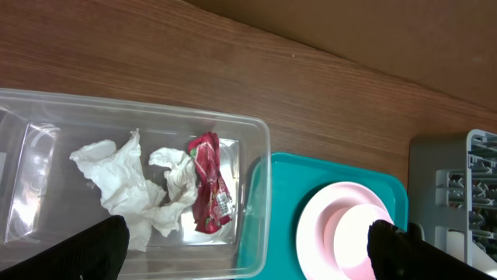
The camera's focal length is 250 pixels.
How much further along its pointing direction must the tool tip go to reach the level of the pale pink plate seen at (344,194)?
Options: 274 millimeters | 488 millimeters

274 millimeters

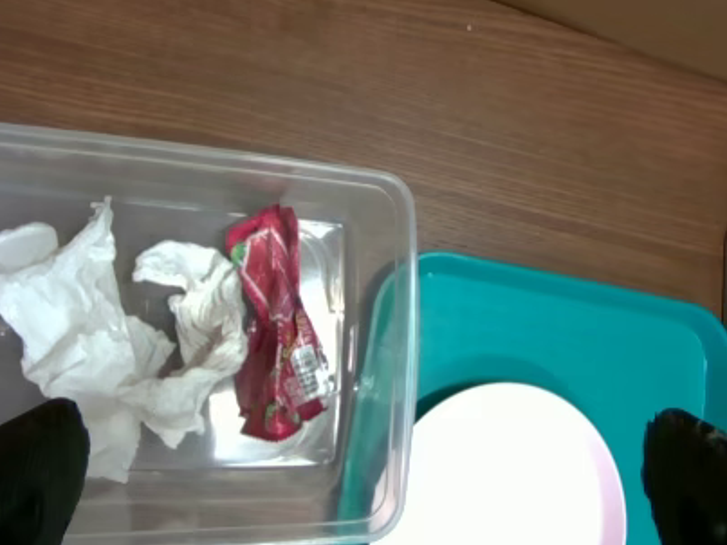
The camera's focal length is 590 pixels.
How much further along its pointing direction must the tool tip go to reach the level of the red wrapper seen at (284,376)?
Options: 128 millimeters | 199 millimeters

199 millimeters

